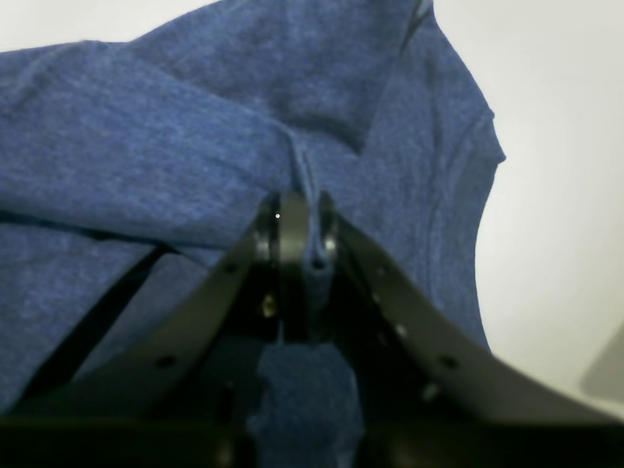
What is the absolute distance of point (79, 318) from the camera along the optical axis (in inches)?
5.17

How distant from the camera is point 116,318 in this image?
0.452ft

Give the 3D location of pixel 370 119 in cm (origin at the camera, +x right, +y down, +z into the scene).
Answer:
(2.7, -5.1, 15.8)

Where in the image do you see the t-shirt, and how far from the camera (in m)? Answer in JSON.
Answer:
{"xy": [106, 129], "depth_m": 0.137}

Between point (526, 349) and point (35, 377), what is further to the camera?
point (526, 349)

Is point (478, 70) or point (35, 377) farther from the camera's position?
point (478, 70)

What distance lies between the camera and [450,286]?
15.8cm

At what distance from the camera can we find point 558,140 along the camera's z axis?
18.5 centimetres

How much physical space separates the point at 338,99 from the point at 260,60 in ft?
0.121

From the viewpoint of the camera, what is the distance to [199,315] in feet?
0.229

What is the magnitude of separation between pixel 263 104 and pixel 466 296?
0.125 m

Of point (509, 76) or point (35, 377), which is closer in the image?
point (35, 377)

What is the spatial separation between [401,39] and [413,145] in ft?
0.167

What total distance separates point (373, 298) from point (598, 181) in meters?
0.189

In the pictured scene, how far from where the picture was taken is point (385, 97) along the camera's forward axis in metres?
0.161

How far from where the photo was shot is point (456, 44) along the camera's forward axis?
0.179 metres

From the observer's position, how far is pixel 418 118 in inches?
6.40

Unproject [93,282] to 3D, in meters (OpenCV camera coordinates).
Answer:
(-0.080, 0.018, 0.134)
